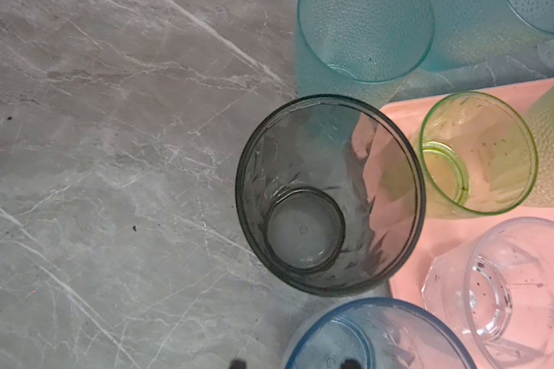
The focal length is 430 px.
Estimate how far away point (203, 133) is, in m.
0.331
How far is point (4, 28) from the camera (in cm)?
34.3
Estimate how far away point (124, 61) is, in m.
0.343
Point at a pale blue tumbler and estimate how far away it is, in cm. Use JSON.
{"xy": [363, 38], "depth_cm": 23.6}
